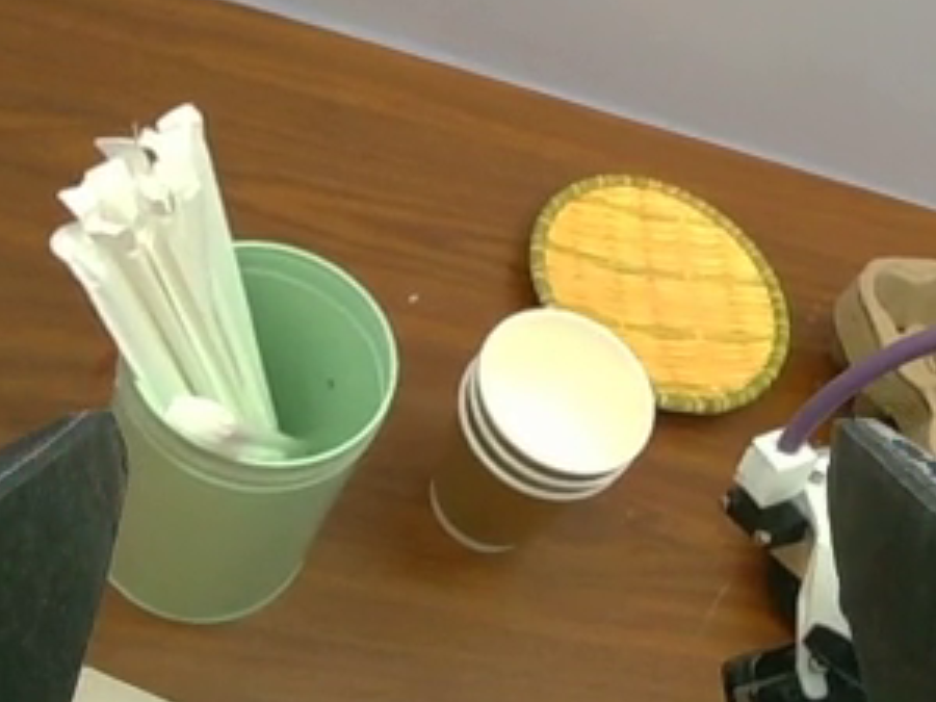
Q1. Estimate the cup near 556,400's real width, not how big it looks in the image.
A1. Approx. 8.2cm

